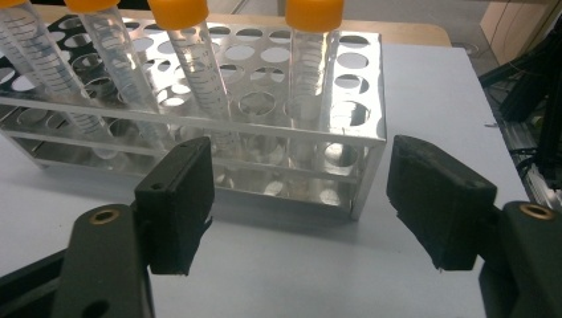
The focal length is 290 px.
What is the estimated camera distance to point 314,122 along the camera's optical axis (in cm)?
14.0

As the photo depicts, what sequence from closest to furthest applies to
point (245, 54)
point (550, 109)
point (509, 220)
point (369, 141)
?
1. point (509, 220)
2. point (369, 141)
3. point (245, 54)
4. point (550, 109)

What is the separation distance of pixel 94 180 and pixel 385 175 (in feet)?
0.700

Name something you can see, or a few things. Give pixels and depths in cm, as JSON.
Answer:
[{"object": "rack", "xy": [198, 119], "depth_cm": 14.6}]

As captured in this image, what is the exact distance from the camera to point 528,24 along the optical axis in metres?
1.305

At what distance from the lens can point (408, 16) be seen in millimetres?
1918

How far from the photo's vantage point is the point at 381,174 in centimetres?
20.9

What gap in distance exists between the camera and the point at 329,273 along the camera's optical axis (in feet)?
0.531

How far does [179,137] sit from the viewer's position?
0.169m

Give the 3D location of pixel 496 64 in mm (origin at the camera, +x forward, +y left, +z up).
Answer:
(1516, -1145, 502)

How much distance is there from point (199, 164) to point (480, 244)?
3.14 inches

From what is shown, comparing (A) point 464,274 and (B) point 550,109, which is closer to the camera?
(A) point 464,274

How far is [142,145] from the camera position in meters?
0.174

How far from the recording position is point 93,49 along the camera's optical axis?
19.1cm

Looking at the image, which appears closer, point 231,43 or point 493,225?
point 493,225

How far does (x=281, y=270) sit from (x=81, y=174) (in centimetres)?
16.9

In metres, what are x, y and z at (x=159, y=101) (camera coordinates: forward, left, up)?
(0.154, 0.065, 0.031)

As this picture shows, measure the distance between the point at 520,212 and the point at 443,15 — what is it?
2.332m
